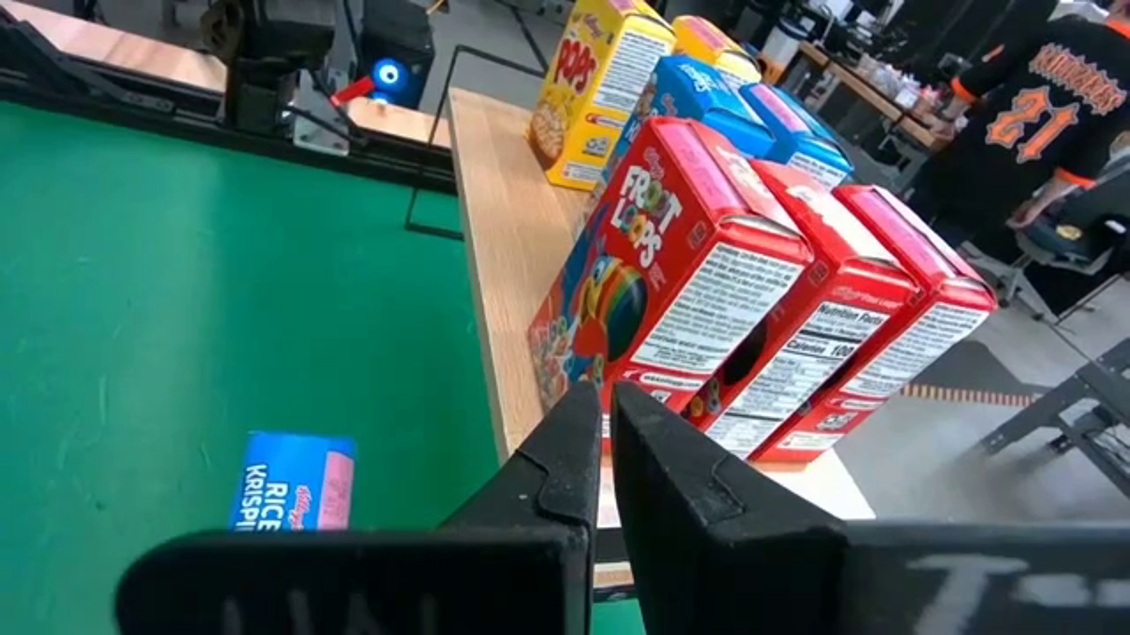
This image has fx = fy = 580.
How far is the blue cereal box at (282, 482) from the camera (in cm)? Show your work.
True span ≈ 3.7 cm
Endpoints: (243, 480), (350, 487)
Apparent span = √((350 - 243)² + (487 - 480)²) = 107 px
Distance = focal length × true span / apparent span = 580 × 3.7 / 107 = 20.1 cm
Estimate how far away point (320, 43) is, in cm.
48.7
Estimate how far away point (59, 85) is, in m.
0.47
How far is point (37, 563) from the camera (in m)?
0.26
